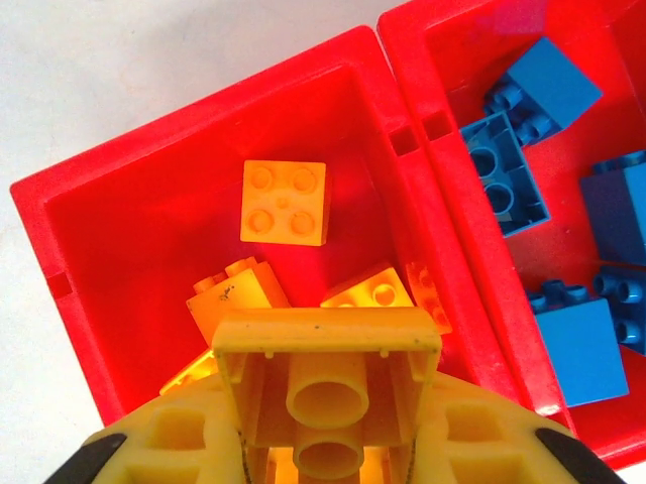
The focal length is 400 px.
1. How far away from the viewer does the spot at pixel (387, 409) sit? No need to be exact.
Its depth is about 7 cm.
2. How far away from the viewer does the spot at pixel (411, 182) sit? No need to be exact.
Its depth is about 11 cm.
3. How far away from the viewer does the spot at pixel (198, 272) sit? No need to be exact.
Its depth is about 19 cm.
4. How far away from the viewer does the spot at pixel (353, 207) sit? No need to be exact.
Its depth is about 19 cm.
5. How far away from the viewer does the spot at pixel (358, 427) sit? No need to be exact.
Its depth is about 7 cm.
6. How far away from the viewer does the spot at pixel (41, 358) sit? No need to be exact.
Its depth is about 21 cm.
